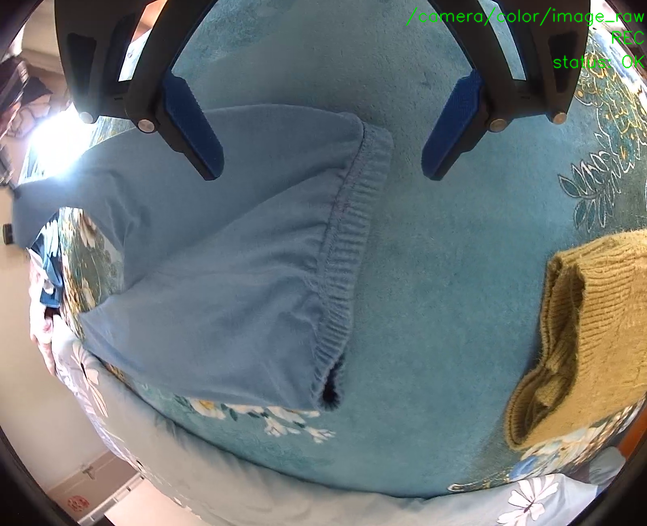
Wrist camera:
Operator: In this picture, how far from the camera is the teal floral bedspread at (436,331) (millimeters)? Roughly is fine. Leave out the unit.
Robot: 168
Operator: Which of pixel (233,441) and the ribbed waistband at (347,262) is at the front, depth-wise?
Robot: ribbed waistband at (347,262)
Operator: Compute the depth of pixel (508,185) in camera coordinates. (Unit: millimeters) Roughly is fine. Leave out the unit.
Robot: 136
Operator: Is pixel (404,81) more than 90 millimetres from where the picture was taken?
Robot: Yes
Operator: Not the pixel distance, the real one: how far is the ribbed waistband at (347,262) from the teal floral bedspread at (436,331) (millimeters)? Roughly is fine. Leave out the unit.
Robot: 94
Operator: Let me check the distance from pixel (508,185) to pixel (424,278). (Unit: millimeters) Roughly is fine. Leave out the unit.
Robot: 92
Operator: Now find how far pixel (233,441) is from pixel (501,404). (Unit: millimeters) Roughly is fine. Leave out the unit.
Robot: 346
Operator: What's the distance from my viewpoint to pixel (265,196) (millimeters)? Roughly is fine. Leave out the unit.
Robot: 180
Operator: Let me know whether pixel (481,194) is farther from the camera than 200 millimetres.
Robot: No
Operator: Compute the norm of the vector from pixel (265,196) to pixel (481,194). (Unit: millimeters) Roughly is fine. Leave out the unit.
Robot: 156
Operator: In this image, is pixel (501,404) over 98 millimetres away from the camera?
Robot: Yes
